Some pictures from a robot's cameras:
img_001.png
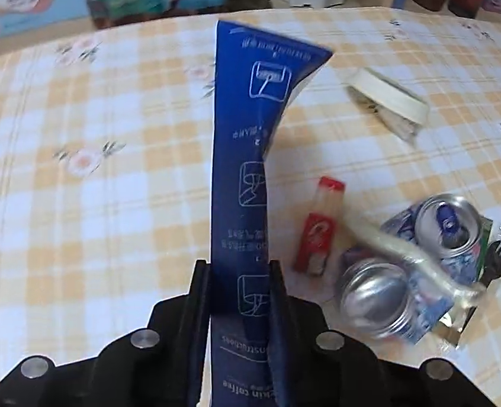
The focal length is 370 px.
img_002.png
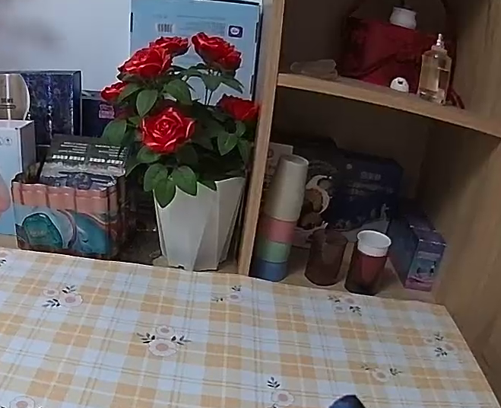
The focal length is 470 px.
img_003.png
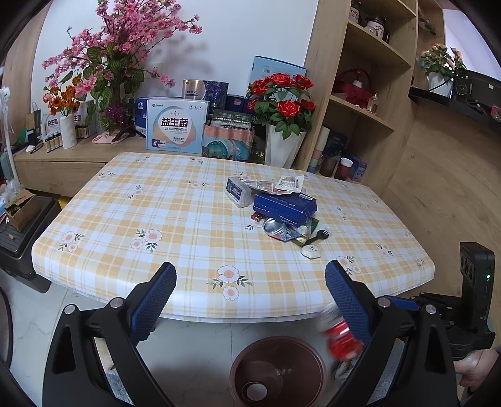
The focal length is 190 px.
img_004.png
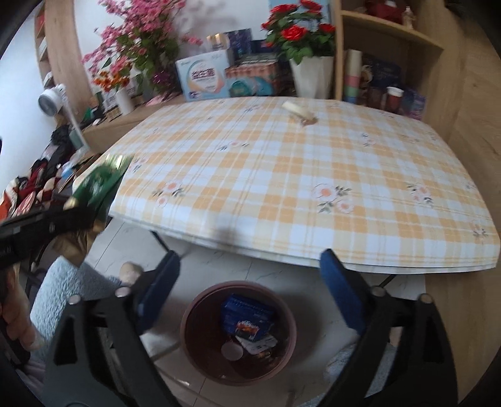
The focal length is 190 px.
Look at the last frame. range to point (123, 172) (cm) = 13.3
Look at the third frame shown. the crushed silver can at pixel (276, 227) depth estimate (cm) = 42.5
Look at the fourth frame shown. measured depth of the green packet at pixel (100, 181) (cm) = 12.7
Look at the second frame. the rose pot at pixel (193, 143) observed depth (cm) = 74.7
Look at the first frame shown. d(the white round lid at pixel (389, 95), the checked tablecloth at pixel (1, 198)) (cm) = 35.4
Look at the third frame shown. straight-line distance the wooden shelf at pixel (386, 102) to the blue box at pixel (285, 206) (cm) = 90.0
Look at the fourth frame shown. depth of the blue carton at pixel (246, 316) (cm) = 44.8
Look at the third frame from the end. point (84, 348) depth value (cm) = 57.3
